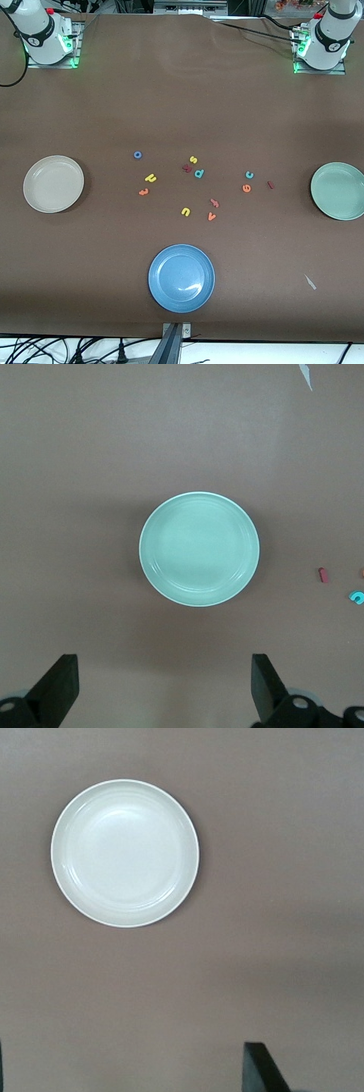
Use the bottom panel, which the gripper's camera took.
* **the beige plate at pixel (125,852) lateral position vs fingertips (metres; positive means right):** -0.02
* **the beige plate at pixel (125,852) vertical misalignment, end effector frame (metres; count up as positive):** 0.08
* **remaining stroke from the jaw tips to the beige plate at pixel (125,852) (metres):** 0.42
